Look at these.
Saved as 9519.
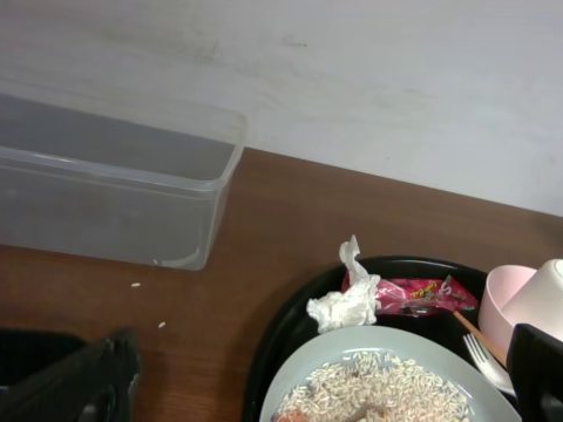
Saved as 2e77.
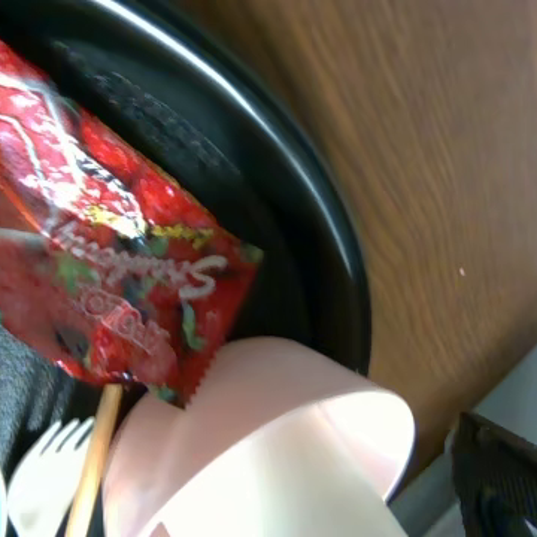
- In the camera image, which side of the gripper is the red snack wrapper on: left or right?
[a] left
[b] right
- [a] left
